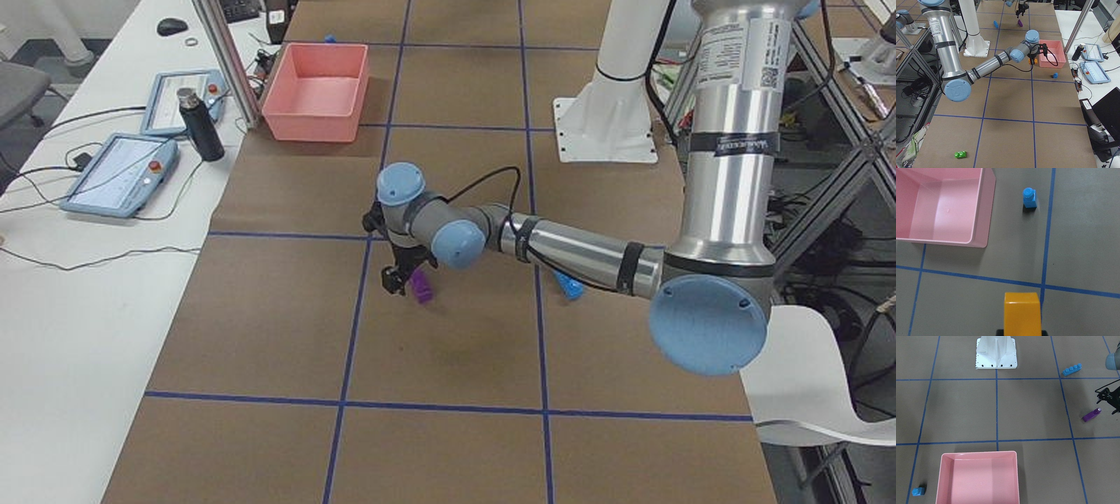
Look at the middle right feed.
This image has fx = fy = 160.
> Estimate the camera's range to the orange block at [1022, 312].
approximately 14.3 cm
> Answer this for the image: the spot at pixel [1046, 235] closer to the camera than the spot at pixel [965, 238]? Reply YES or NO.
YES
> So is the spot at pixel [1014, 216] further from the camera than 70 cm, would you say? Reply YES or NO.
NO
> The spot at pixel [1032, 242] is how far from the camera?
approximately 42.9 cm
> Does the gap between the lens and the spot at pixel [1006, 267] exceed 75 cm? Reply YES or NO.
NO
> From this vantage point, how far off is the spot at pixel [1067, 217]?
approximately 41.2 cm
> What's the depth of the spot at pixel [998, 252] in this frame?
approximately 45.3 cm
